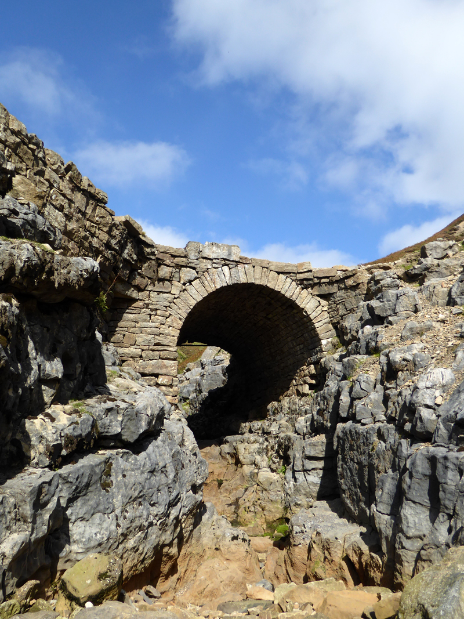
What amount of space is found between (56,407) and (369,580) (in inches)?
167

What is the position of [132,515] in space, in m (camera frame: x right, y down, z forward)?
(-1.14, 2.35, 4.62)

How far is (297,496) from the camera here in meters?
7.56

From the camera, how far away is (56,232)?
5.59 m

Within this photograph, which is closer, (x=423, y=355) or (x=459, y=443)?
(x=459, y=443)

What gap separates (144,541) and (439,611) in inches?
126

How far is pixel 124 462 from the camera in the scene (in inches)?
192

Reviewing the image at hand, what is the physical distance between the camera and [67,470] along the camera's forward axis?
413 centimetres

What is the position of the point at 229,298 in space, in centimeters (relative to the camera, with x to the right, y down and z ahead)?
(-7, -30, 1116)

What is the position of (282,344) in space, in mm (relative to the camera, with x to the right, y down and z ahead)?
(1517, 1058, 12117)

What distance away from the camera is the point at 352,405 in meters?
6.88

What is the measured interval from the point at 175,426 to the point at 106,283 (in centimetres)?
374

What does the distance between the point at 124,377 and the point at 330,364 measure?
497 cm

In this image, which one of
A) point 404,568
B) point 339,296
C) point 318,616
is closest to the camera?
point 318,616

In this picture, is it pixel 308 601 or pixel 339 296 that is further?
pixel 339 296

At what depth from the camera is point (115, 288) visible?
9.08 metres

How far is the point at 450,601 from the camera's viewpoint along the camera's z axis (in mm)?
2686

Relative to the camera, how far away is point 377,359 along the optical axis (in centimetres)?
727

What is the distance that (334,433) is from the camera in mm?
7000

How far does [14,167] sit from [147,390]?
3.73 meters

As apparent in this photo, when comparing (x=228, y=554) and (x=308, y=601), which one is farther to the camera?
(x=228, y=554)

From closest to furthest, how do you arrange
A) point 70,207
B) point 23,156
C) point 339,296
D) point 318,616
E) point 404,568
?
point 318,616 → point 404,568 → point 23,156 → point 70,207 → point 339,296

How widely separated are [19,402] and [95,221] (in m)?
4.51
